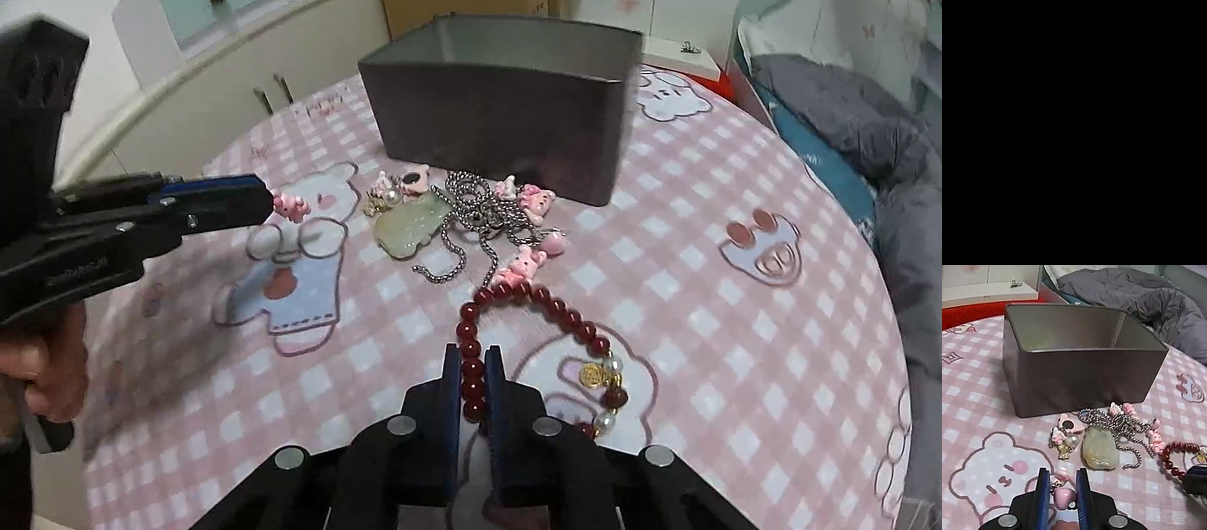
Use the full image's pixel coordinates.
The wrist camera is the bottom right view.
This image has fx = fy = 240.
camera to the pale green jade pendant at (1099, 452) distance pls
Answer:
18.3 cm
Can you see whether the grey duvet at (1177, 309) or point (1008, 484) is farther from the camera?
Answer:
the grey duvet at (1177, 309)
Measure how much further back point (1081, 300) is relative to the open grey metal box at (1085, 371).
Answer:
111.9 cm
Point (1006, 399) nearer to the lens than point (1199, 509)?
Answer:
no
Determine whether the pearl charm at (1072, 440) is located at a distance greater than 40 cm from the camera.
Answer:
no
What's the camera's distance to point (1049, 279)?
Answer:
147.9 cm
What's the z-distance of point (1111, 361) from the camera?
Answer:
19.6 cm
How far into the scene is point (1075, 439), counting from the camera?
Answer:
19.2 cm
